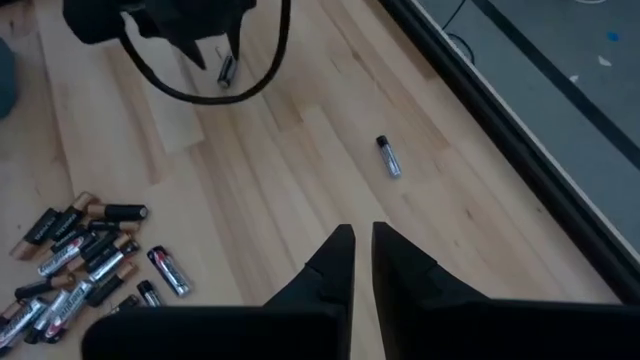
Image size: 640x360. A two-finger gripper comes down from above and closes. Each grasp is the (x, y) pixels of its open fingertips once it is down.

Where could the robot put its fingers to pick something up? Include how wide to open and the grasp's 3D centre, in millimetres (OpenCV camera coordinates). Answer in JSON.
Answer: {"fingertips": [[372, 162], [402, 152]], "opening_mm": 31, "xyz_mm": [61, -24, 313]}

